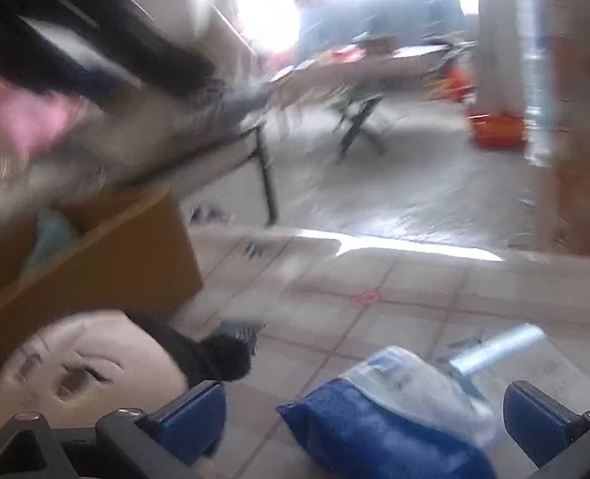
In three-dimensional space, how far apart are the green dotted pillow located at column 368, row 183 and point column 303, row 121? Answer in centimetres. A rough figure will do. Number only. not in the image
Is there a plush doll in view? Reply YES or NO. YES
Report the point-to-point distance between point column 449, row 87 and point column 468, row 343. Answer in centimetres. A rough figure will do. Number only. 330
